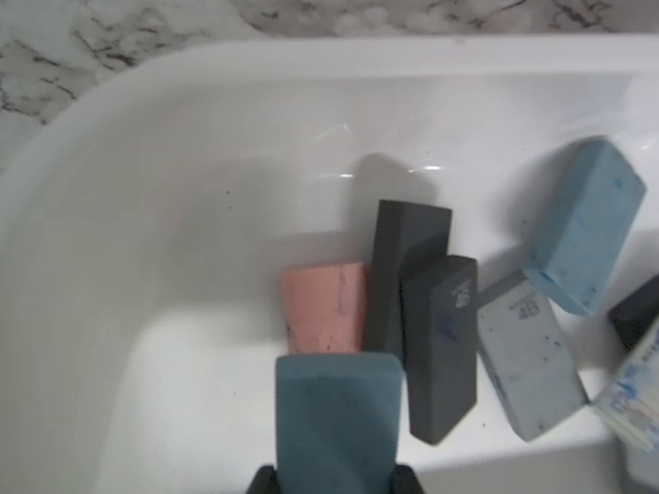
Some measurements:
Measuring each object's horizontal distance from the right edge of the image, which is closer, the black eraser at (438, 293) or the blue eraser at (585, 226)?
(A) the black eraser (B) the blue eraser
B
If a divider were set up midway between the pink eraser at (322, 293) and the blue eraser at (585, 226), which compartment would the pink eraser at (322, 293) end up in, from the camera's view: left or right?
(A) right (B) left
B
Sweeping your eyes across this photo in one direction, from which side, right or left, should you start so that the black eraser at (438, 293) is seen before the pink eraser at (322, 293)?
(A) left (B) right
B
